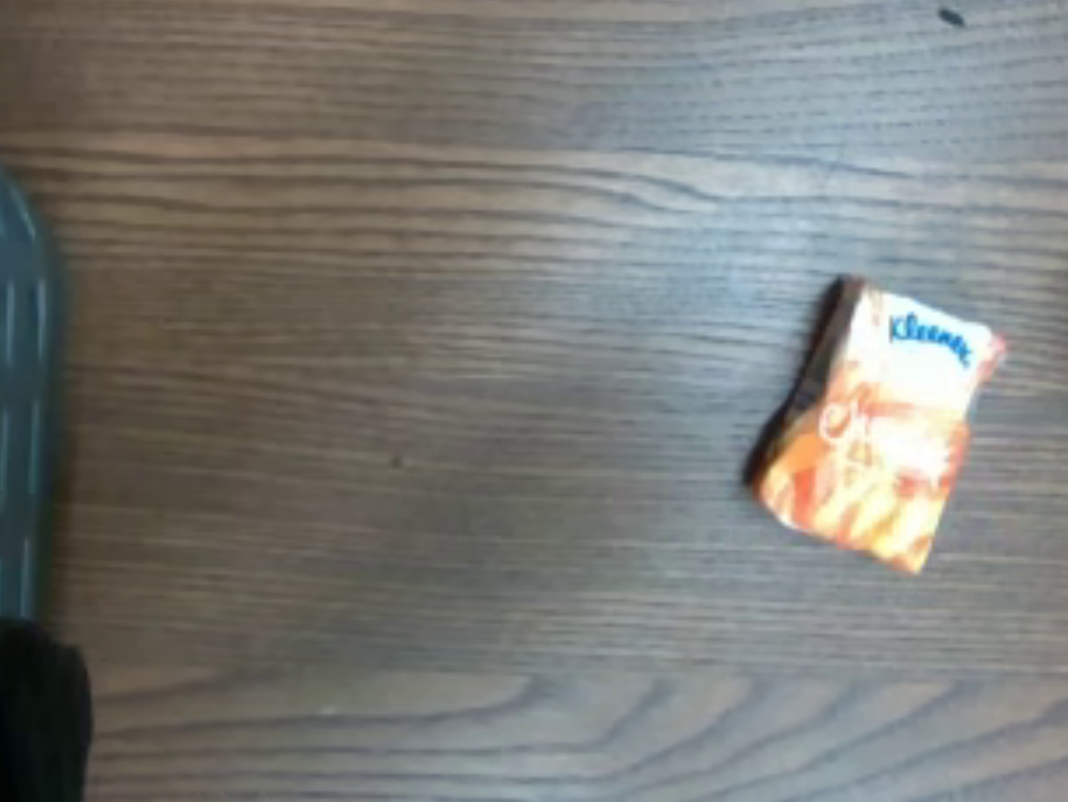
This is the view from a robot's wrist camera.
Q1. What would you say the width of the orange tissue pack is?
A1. 5.1 cm

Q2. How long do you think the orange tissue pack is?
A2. 7.2 cm

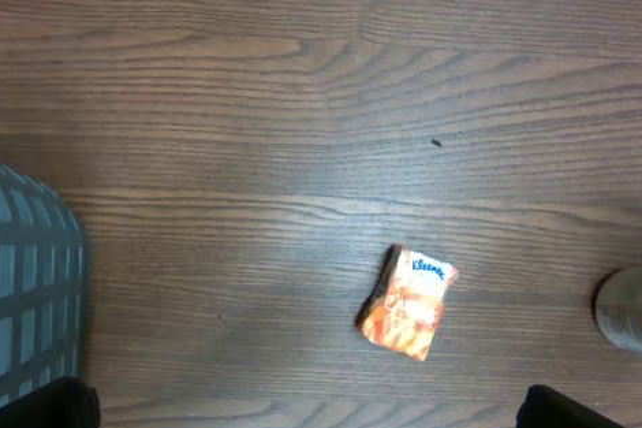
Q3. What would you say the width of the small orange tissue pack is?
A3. 5.0 cm

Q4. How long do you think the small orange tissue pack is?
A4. 7.3 cm

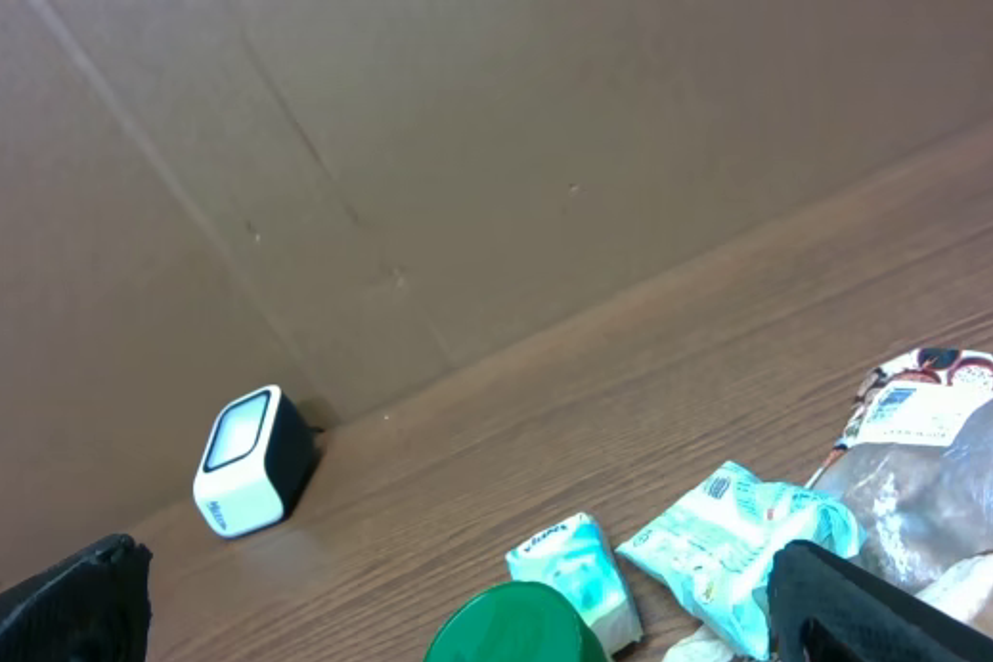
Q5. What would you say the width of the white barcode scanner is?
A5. 12.2 cm

